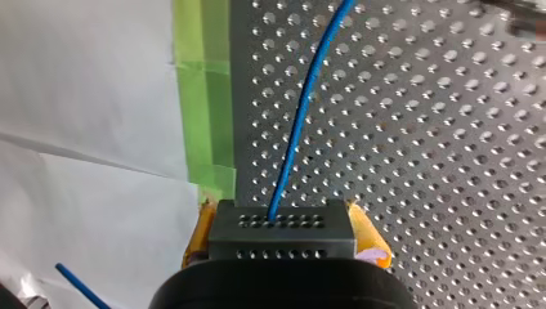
what is distance of point (434,85) to the camera
Report lengths in cm. No need to be exact. -> 30
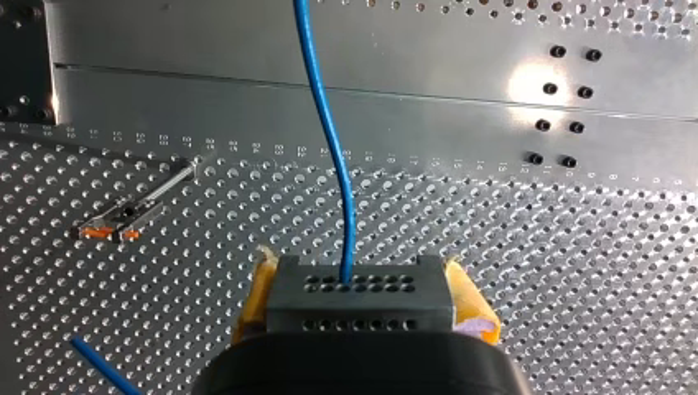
what is distance of point (460,236) to the camera
Report lengths in cm. No need to be exact. -> 46
